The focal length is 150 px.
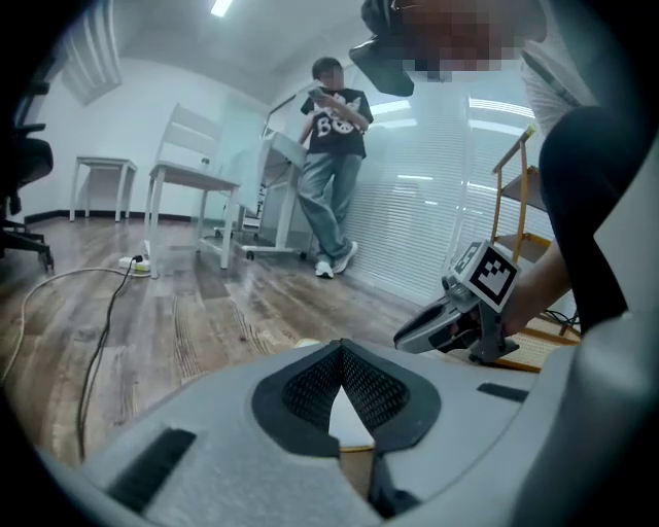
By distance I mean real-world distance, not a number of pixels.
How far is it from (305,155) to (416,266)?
3.250 feet

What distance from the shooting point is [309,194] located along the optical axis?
2.725ft

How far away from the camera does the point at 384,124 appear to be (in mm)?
930

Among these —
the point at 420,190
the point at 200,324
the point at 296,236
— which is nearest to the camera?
the point at 200,324

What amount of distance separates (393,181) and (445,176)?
326 mm

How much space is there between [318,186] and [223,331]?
0.837 metres

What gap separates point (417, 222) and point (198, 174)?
1.116 meters

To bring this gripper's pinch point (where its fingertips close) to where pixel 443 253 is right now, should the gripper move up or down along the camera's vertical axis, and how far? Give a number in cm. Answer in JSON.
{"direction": "up", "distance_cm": 10.5}

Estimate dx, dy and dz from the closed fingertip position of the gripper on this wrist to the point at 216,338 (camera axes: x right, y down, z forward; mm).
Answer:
(-278, 120, 179)

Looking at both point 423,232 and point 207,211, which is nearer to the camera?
point 423,232

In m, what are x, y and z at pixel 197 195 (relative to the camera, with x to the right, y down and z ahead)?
(-2.142, -1.065, 1.865)

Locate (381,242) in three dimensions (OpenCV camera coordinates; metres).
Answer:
(0.314, -0.136, 1.002)

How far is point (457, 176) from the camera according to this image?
692 millimetres

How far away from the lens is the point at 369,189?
1043mm

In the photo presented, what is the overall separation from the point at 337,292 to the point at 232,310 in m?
0.466

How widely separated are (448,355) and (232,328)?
652 mm

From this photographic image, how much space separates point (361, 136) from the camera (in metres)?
0.843

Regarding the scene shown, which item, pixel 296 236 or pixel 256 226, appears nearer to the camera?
pixel 296 236

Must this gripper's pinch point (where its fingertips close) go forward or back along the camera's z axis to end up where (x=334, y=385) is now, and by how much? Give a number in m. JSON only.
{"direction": "back", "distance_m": 0.025}

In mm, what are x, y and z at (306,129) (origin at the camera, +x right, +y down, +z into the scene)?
(-183, -889, 840)

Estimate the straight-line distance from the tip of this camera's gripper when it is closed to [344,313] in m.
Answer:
0.474

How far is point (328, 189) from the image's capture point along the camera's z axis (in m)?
1.017

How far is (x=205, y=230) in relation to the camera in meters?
1.532

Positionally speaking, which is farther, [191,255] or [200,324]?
[191,255]

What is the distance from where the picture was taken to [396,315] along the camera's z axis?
2.078ft

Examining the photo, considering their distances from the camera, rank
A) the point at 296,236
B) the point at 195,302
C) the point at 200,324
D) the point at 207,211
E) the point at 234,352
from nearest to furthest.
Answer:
the point at 234,352 < the point at 200,324 < the point at 195,302 < the point at 296,236 < the point at 207,211

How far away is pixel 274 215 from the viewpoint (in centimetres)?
177.7
